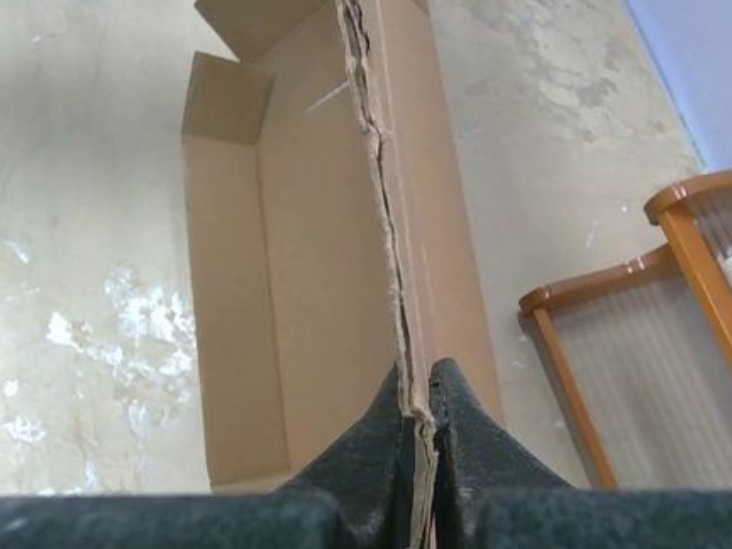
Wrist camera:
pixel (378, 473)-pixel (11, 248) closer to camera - Pixel (378, 473)
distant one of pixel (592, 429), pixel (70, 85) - Pixel (70, 85)
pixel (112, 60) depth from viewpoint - 0.582 m
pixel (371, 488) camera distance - 0.080 m
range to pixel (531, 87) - 0.623 m
